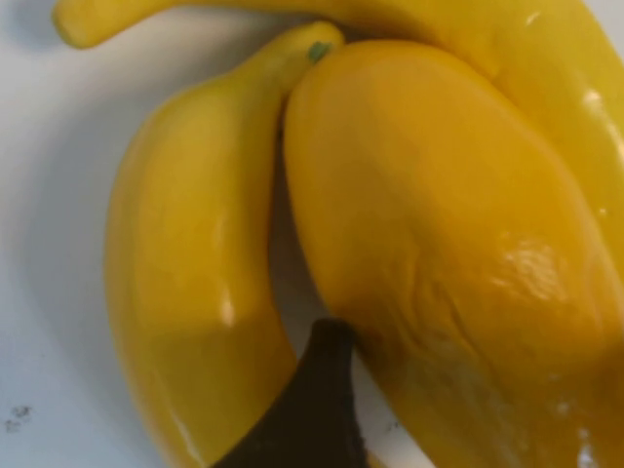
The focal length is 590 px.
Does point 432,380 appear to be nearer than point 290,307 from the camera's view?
Yes

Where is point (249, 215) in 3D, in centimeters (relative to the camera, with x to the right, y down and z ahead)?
(-1.2, -0.5, 12.3)

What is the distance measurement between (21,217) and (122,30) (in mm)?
53

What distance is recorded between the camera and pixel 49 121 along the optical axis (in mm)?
150

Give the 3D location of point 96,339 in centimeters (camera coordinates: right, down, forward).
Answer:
(-5.5, 2.5, 15.4)

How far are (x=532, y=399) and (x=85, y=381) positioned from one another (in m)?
0.110

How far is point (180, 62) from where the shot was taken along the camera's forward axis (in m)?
0.152

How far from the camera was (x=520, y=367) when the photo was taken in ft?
0.326

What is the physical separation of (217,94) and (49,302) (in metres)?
0.071

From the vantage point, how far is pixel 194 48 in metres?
0.152

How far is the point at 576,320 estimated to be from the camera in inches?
3.86

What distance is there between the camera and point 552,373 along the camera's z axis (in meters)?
0.099

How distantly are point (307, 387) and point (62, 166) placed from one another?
0.097 metres

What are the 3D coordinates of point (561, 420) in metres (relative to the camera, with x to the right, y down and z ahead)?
(0.043, 0.030, 0.100)

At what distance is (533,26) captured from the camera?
120 mm

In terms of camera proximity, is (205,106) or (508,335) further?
(205,106)

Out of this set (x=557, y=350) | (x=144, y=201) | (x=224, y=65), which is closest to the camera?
(x=557, y=350)

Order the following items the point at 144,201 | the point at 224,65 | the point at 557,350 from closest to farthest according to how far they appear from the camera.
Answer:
the point at 557,350 < the point at 144,201 < the point at 224,65

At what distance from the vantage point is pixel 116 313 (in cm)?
12.2

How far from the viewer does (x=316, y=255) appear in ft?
0.387

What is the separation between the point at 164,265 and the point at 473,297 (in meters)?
0.059

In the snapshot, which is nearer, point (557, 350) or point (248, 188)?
point (557, 350)

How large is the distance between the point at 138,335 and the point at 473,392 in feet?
0.211
